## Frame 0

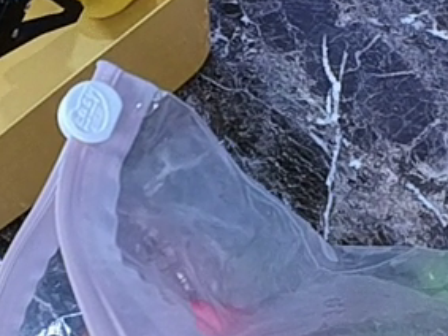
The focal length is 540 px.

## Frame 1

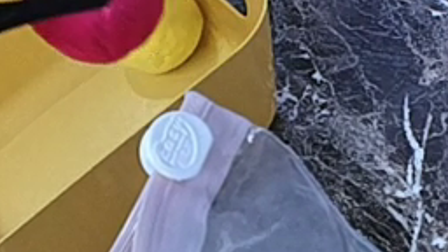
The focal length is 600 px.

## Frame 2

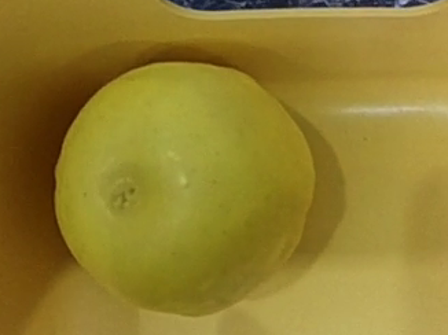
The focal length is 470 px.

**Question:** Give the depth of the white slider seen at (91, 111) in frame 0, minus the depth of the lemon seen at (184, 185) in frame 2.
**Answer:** 30 millimetres.

